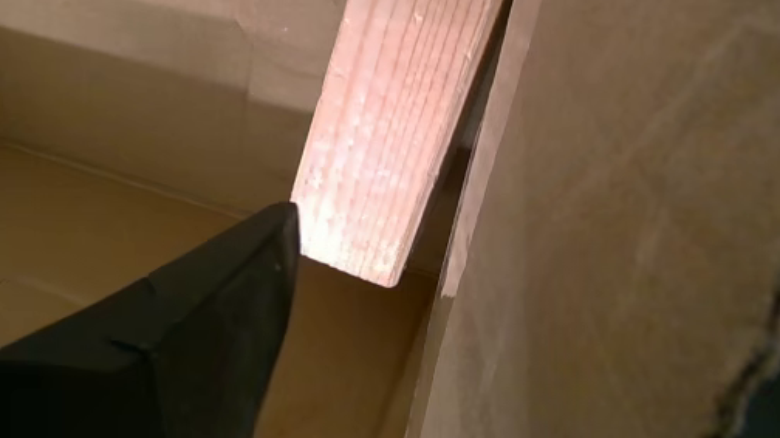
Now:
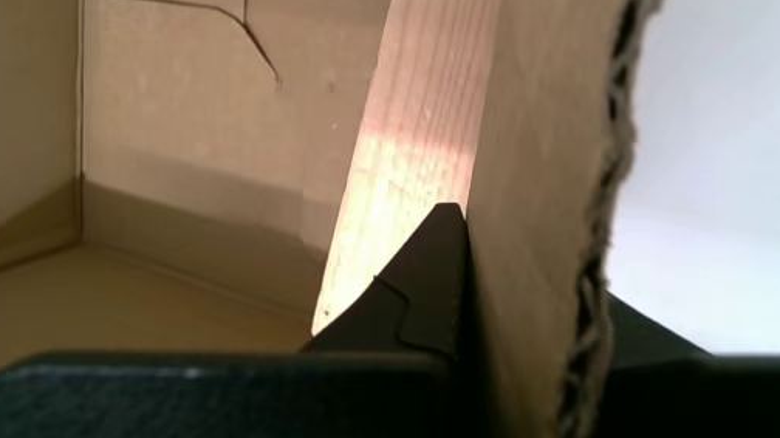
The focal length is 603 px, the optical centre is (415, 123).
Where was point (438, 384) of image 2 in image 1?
on the gripper
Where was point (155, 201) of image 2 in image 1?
[87, 74]
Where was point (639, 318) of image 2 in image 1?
on the gripper
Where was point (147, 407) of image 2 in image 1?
on the gripper
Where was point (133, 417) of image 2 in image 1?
on the gripper
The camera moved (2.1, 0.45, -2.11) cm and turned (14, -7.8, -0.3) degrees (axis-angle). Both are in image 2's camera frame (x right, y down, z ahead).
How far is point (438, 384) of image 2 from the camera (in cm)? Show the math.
Same point in image 1: it moves with the camera, so can't triangulate
Depth ~ 3.5 cm
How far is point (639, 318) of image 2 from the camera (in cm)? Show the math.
Same point in image 1: it moves with the camera, so can't triangulate
Depth ~ 6.5 cm
